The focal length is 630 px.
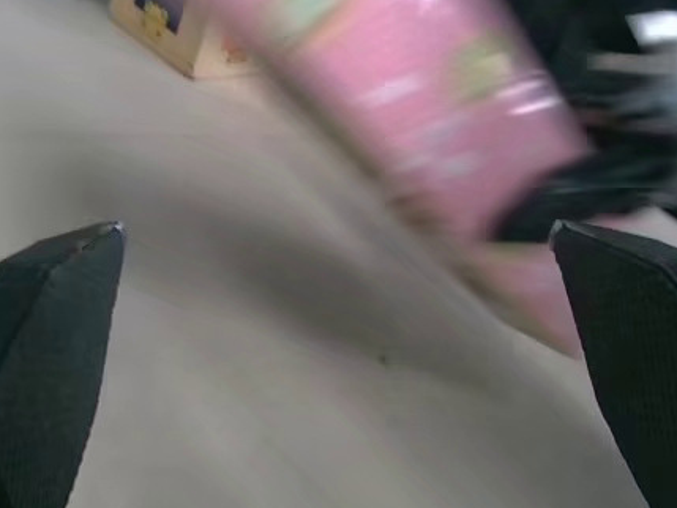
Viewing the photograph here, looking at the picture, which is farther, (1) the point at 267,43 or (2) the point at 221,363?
(2) the point at 221,363

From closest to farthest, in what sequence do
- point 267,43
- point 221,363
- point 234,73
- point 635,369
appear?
point 635,369
point 267,43
point 221,363
point 234,73

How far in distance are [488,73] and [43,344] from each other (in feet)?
0.548

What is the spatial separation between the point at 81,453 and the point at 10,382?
0.075 feet

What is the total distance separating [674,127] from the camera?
211 millimetres

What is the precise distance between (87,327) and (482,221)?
0.161 m

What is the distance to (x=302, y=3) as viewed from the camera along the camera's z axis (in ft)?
0.572

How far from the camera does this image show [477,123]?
0.204m

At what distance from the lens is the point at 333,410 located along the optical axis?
26.0cm

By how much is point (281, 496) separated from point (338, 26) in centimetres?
15.6

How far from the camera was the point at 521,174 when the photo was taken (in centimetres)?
21.5

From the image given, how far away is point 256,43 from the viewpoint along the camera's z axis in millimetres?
180

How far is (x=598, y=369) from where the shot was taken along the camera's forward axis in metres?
0.092

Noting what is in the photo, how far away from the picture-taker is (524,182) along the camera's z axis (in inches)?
8.49

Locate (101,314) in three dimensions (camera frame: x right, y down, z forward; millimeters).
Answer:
(-34, 9, 88)

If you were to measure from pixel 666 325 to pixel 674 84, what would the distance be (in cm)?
16.1

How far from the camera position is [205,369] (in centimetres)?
24.5

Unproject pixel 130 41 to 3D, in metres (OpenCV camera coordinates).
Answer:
(-0.173, -0.177, 0.497)

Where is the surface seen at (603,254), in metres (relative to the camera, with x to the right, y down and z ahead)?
(0.037, 0.000, 0.091)

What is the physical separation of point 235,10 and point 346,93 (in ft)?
0.136

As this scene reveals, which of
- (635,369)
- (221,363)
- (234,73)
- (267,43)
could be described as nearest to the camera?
(635,369)
